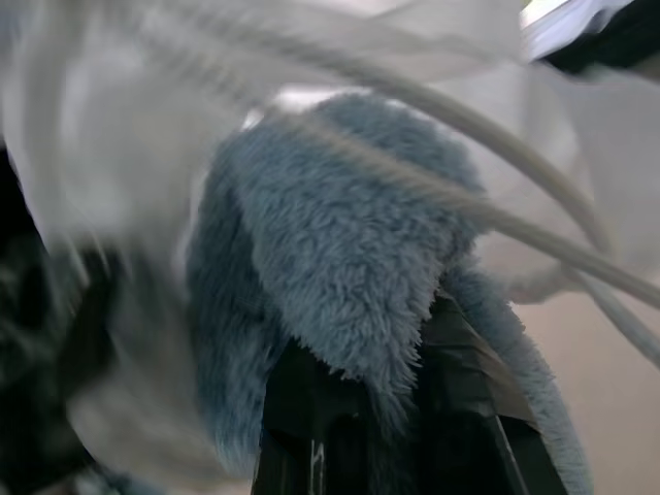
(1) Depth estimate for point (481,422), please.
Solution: It's 5.4cm away.
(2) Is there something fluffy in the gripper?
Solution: Yes, there is.
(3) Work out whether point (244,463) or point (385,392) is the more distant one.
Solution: Probably point (244,463).
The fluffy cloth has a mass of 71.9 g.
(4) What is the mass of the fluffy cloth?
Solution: The fluffy cloth has a mass of 71.9 g.
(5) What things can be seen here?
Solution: A fluffy blue-grey cloth, a black gripper, pale cords, blurry white material and some dark shapes are in view.
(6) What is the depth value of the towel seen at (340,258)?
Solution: It's 5.7cm away.
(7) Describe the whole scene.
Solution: A black gripper holds a fluffy blue-grey cloth in the middle of the view. Pale cords run across the picture in front of blurry white material, and there are dark shapes at the left edge and the top right corner.
